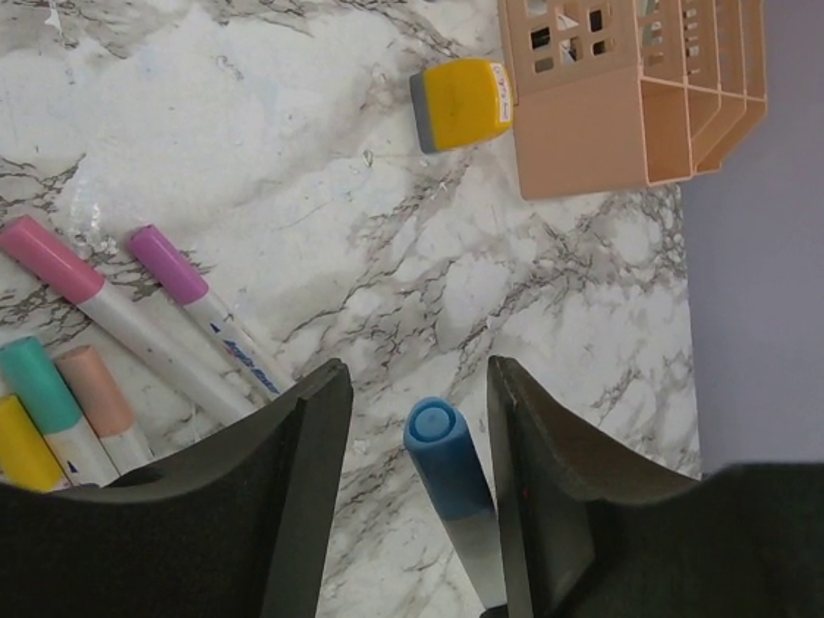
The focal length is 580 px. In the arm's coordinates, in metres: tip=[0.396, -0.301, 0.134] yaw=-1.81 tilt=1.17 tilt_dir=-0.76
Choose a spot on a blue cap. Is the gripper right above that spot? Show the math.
Blue cap: pixel (437, 441)
Going straight down, the gripper lands at: (202, 357)
Error right in the image: about -0.025 m, after correcting for the viewing angle (in raw pixels, the point is right of the landing spot)
Error up in the image: about -0.010 m
Image right, in the arm's axes = (cos(yaw), sin(yaw)) = (cos(-1.81), sin(-1.81)) = (-0.237, -0.972)
Image up, in the arm's axes = (-sin(yaw), cos(yaw)) = (0.972, -0.237)
Move = error right * image right + error up * image up = -0.025 * (-0.237, -0.972) + (-0.010) * (0.972, -0.237) = (-0.004, 0.027) m
Target = tip + move = (0.396, -0.301) + (-0.004, 0.027) = (0.392, -0.274) m
Length of the move = sqrt((-0.004)^2 + 0.027^2) = 0.027 m
Lined up (within 0.02 m)? 0.027 >= 0.02, so no
